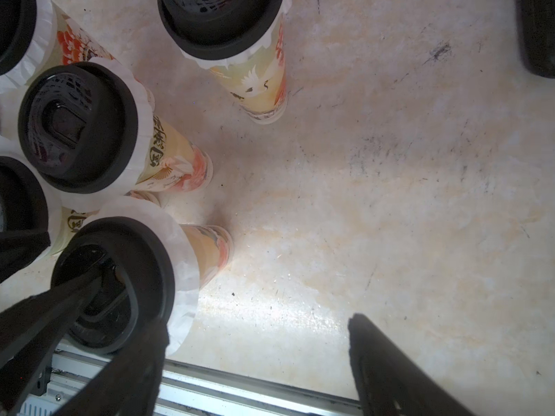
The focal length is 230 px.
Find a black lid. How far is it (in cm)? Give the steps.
Position in the image: (78, 111)
Edge pixels: (18, 127), (137, 127)
Apparent span = 137 − 18 = 119 px
Actual span ≈ 8.4 cm
Depth = focal length × actual span ÷ apparent span = 230 × 8.4 ÷ 119 = 16.2 cm
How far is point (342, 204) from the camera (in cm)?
29.9
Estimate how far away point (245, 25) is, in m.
0.15
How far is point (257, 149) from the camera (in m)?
0.33
